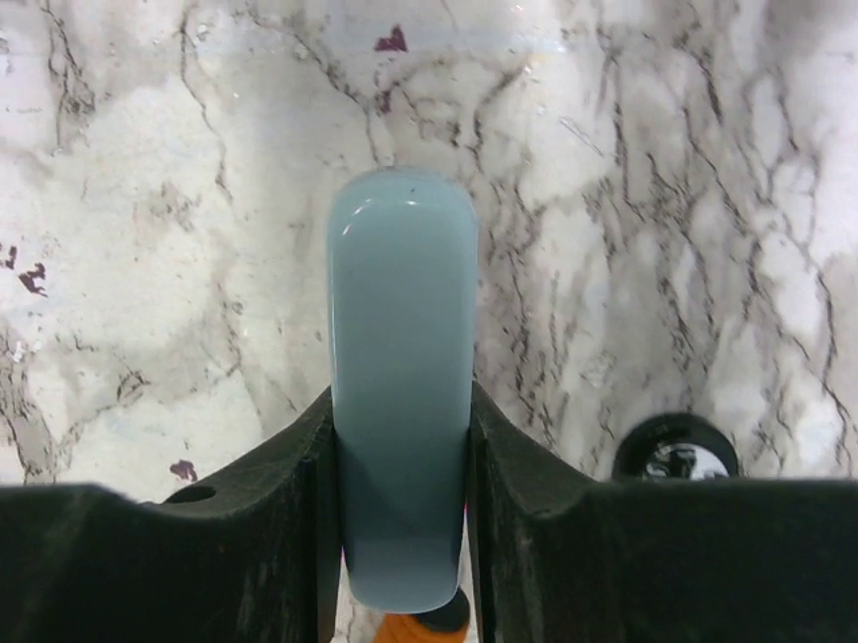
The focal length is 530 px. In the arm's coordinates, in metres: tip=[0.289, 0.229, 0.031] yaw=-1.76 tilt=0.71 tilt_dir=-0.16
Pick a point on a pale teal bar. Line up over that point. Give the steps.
Pale teal bar: pixel (404, 221)
Where the gripper would land: (412, 394)
Error right in the image ≈ 0.004 m
Error up in the image ≈ 0.045 m
Image right, in the arm's axes = (cos(yaw), sin(yaw)) = (cos(-1.76), sin(-1.76)) = (-0.188, -0.982)
Image up, in the arm's axes = (-sin(yaw), cos(yaw)) = (0.982, -0.188)
Move = error right · image right + error up · image up = 0.004 · (-0.188, -0.982) + 0.045 · (0.982, -0.188) = (0.043, -0.012) m
Target = tip + move = (0.289, 0.229) + (0.043, -0.012) = (0.332, 0.217) m
Distance to move = √(0.043² + (-0.012)²) = 0.045 m
Lined up before the move (within 0.02 m)? 0.045 ≥ 0.02, so no
